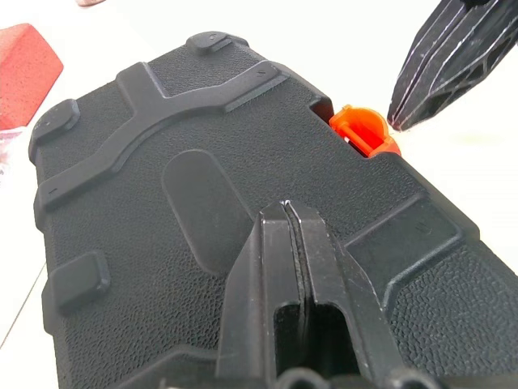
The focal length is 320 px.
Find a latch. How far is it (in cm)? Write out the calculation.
Position in the image: (362, 129)
Edge pixels: (341, 109), (392, 152)
Size in the image = √((392 − 341)² + (152 − 109)²) = 67 px
Physical size ≈ 2.8 cm
Depth = focal length × physical size ÷ size in the image = 320 × 2.8 ÷ 67 = 13.4 cm
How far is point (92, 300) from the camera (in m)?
0.112
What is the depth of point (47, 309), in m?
0.115
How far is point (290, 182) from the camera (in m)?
0.120
